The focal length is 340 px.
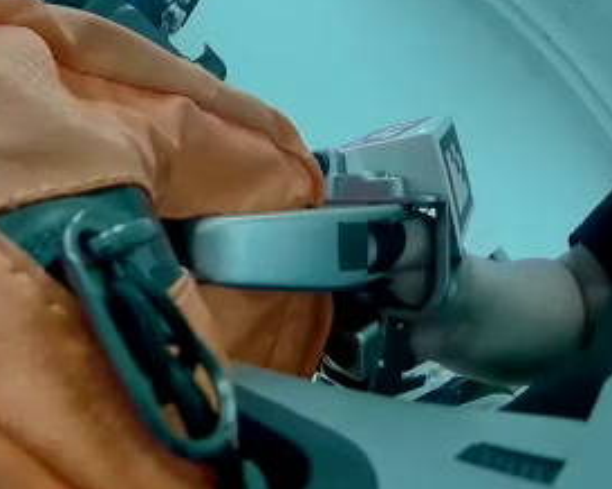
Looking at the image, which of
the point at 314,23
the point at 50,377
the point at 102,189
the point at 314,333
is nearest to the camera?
the point at 50,377

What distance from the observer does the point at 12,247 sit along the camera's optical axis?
0.059 meters

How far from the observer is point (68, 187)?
0.244ft

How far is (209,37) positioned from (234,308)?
2391 millimetres

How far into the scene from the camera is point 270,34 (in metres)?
2.004

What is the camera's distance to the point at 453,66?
82.87 inches

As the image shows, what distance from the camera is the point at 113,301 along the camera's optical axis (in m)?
0.067

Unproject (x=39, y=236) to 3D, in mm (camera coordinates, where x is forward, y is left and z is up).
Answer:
(65, 63, 0)

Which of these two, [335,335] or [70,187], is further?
[335,335]

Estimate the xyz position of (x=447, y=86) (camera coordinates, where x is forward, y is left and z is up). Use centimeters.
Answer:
(211.0, -93.8, 92.8)

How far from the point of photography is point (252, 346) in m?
0.147

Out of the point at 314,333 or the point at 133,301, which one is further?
the point at 314,333

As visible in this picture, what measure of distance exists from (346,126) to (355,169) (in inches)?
79.03

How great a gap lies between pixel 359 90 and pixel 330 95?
0.597ft

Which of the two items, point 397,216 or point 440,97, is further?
point 440,97

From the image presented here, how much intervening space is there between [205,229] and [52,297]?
0.190 ft

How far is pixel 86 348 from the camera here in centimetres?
6.6

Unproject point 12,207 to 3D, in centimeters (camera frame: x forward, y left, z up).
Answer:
(6.3, 7.2, 0.7)

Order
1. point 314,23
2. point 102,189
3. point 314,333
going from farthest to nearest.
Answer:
point 314,23, point 314,333, point 102,189

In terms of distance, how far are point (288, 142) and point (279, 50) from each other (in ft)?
7.250

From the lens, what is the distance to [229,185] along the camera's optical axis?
0.133 metres

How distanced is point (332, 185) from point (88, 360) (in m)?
0.171

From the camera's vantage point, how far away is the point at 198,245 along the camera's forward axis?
113 millimetres
